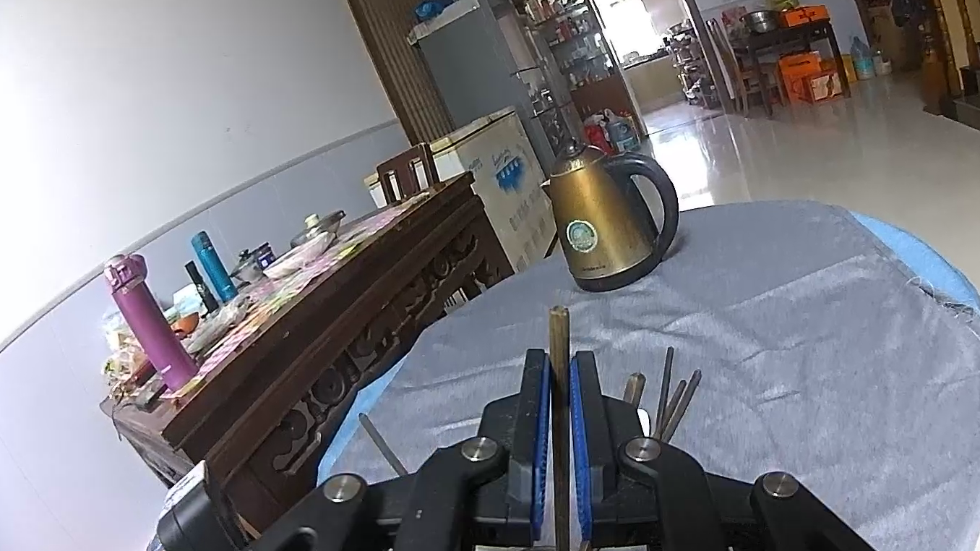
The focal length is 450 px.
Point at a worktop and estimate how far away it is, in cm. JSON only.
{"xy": [798, 356], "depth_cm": 38.9}
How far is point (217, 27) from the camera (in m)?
1.35
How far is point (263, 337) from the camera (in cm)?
52.2
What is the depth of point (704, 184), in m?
2.61
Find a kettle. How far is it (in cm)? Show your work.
Location: (608, 228)
Edges: (596, 150), (637, 280)
Apparent size = √((637 − 596)² + (280 − 150)²) = 136 px
Actual size ≈ 21.0 cm
Distance = focal length × actual size / apparent size = 450 × 21.0 / 136 = 69.5 cm
